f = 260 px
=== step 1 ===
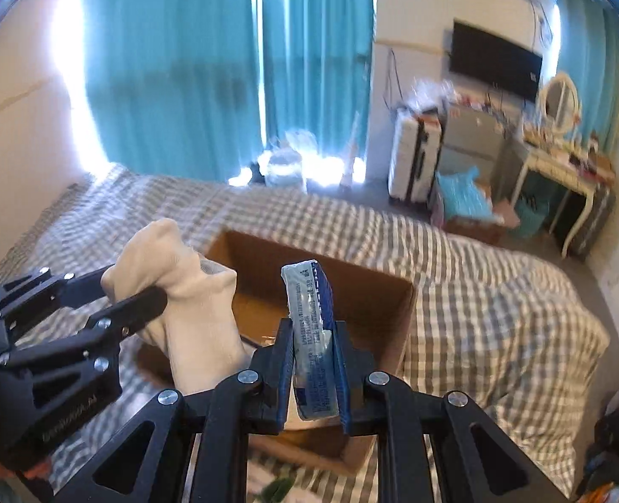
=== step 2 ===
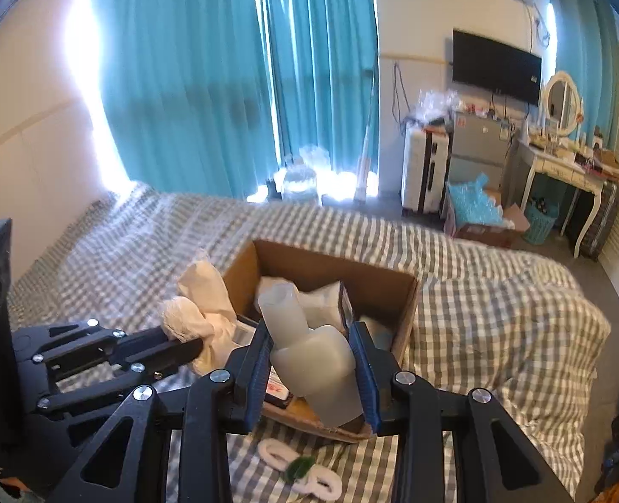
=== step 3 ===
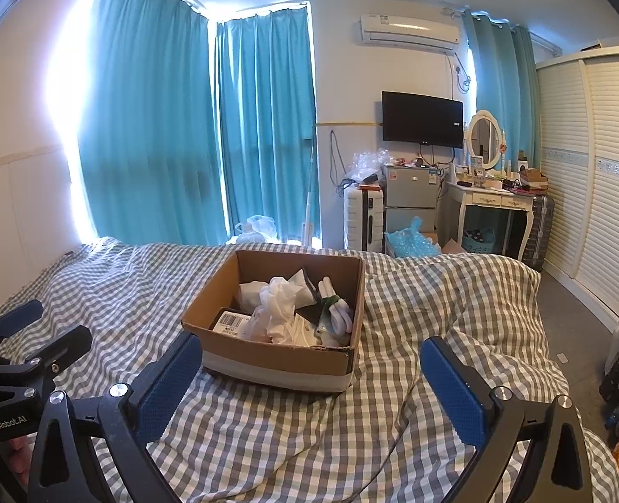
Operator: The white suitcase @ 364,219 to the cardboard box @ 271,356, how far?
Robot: 1.68 metres.
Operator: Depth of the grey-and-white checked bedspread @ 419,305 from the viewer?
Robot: 0.39 metres.
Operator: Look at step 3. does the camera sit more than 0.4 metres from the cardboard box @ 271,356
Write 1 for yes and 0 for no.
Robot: 0
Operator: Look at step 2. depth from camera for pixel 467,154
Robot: 1.38 metres.
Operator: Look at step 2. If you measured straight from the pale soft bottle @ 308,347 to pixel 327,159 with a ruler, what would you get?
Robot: 2.15 metres.
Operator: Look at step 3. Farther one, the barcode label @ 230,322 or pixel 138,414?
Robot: The barcode label @ 230,322.
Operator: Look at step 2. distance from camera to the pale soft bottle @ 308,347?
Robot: 0.10 metres.
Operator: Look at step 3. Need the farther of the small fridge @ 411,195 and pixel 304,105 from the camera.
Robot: Pixel 304,105.
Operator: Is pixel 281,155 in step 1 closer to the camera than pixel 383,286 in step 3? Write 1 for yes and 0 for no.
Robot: 0
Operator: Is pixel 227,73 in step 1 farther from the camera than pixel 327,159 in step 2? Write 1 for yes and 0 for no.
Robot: 0
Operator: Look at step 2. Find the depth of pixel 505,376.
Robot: 0.23 metres.
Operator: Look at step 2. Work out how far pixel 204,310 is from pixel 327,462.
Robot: 0.22 metres.
